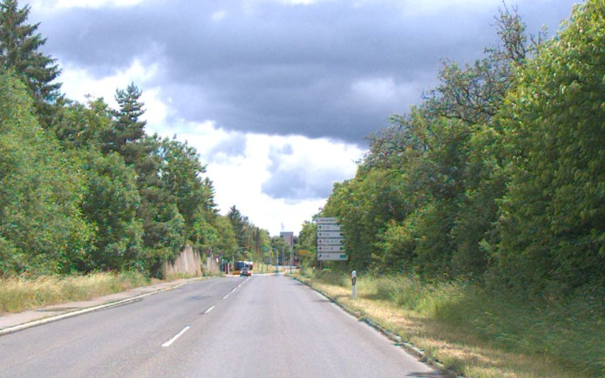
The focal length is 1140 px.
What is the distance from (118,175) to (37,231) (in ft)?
74.2

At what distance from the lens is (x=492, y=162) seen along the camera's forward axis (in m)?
35.4

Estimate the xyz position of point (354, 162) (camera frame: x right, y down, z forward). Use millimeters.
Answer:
(3599, -1731, 79385)

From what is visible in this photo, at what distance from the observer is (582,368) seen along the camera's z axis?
1540cm

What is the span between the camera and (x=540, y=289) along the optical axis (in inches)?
1034

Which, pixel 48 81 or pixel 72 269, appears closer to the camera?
pixel 72 269

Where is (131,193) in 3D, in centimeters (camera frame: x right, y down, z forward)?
(-962, 26, 6432)

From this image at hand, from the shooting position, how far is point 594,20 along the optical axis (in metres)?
21.5

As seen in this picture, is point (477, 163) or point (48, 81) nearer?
point (477, 163)

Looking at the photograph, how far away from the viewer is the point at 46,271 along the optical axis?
43.0 metres

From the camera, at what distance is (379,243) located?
214 feet

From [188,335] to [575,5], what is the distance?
9.92 m

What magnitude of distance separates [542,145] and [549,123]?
270 centimetres

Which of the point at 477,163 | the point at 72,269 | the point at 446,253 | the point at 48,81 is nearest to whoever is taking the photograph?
the point at 477,163

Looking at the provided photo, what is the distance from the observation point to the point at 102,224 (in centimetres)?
6331

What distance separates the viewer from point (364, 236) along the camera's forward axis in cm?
7054

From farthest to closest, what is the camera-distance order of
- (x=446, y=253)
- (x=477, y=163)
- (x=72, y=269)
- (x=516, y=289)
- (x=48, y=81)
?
(x=48, y=81) → (x=72, y=269) → (x=446, y=253) → (x=477, y=163) → (x=516, y=289)

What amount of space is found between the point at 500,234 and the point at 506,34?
1675 centimetres

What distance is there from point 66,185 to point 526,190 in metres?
22.7

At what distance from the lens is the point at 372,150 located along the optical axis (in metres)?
75.8

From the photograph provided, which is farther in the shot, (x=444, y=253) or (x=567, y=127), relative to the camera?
(x=444, y=253)

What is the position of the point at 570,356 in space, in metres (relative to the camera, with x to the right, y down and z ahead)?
(3.82, 2.27, 16.20)

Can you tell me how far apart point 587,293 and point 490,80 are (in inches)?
884
